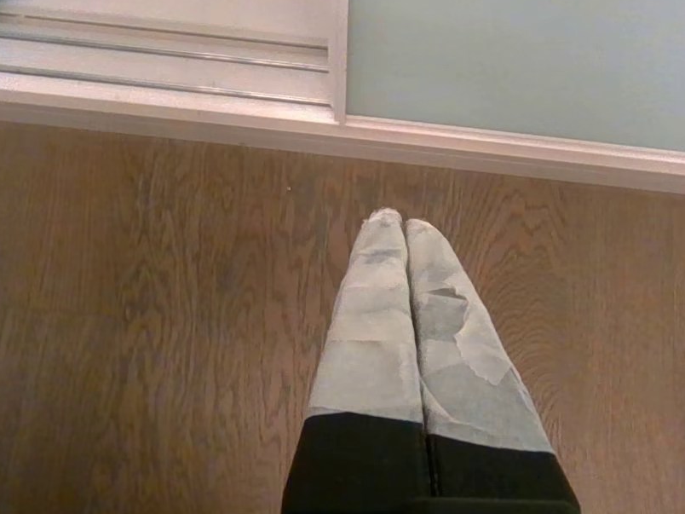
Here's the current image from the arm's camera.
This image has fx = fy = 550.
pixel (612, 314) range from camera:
67.1 centimetres
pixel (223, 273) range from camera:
65.8 centimetres
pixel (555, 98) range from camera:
51.4 centimetres
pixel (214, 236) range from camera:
66.6 centimetres
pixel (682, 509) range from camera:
64.0 centimetres
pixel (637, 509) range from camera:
63.6 centimetres
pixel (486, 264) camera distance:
67.1 centimetres
